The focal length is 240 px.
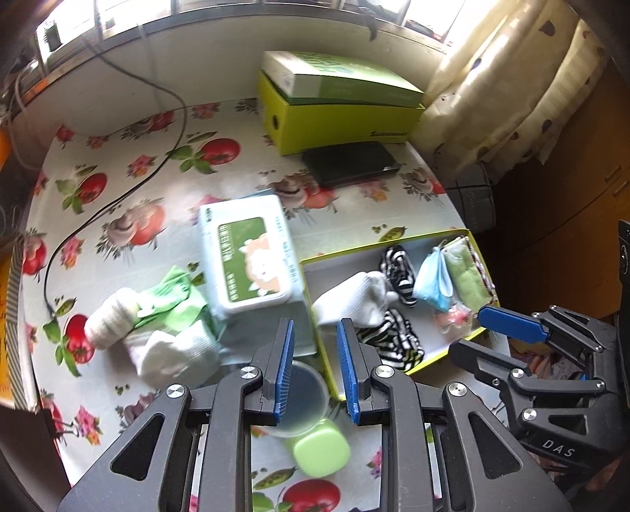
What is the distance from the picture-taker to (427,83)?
0.381 m

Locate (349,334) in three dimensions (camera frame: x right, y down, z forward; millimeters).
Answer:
(17, 32, 107)

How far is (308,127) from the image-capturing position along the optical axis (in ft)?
1.046

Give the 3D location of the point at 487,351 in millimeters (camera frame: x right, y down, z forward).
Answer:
(100, 50, 106)

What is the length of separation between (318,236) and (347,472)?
0.301m

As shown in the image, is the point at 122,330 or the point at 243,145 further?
the point at 243,145

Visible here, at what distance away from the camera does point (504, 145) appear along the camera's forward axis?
0.567 metres

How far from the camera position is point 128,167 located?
0.299m

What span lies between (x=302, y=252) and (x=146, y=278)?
20.2cm

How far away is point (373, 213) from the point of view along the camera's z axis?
0.345m

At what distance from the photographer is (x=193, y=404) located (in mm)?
65

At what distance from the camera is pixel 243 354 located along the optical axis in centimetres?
21.5

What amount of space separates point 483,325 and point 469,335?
6.08 inches

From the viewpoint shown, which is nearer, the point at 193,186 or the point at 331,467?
the point at 331,467

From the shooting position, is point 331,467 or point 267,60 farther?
point 267,60

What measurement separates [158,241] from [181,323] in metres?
0.128

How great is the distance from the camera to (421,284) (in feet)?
0.898

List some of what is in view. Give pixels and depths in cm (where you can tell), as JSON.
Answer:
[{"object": "green bottle", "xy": [320, 449], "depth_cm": 16.6}, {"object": "green sock", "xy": [169, 299], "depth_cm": 22.0}, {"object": "flowered tablecloth", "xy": [130, 189], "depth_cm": 28.4}, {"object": "shallow yellow-green box lid", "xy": [393, 239]}, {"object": "black cable", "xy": [102, 205]}]
